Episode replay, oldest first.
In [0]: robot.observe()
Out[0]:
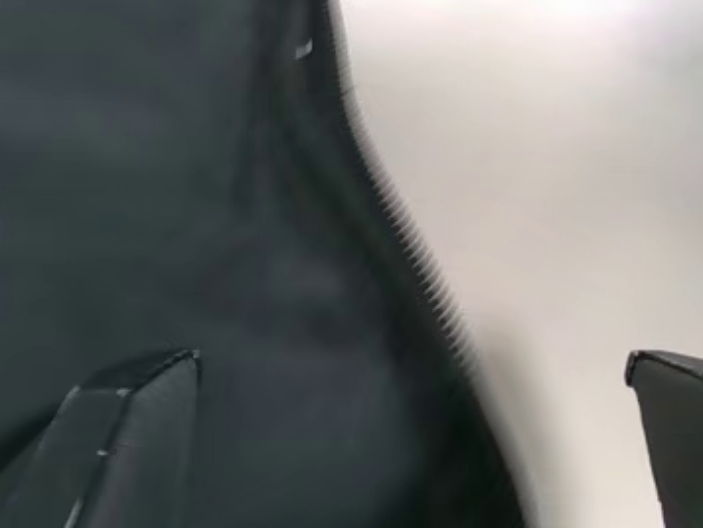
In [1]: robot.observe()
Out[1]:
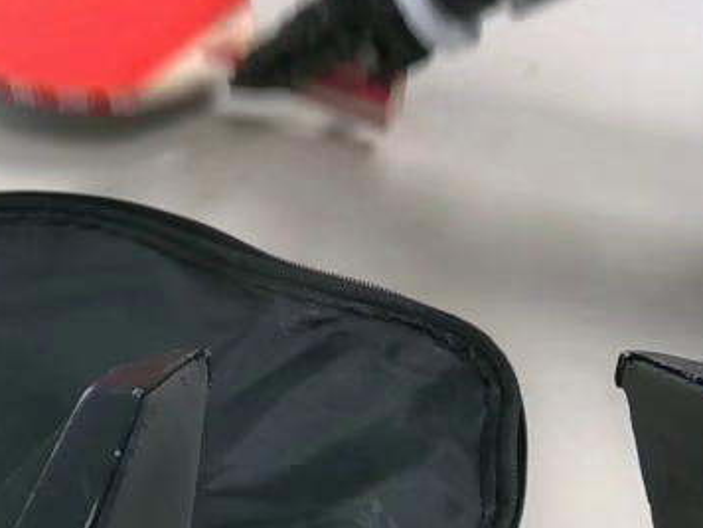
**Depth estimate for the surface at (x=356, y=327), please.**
Approx. 29.5 cm.

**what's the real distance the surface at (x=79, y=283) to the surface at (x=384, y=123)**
Approx. 18.0 cm.

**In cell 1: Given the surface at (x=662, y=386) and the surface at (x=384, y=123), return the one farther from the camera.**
The surface at (x=384, y=123).

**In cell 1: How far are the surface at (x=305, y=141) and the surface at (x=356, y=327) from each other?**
Approx. 15.9 cm.

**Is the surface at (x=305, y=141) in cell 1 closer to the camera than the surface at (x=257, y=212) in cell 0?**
No.

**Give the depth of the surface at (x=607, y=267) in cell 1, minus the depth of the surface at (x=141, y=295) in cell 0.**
22.8 cm.

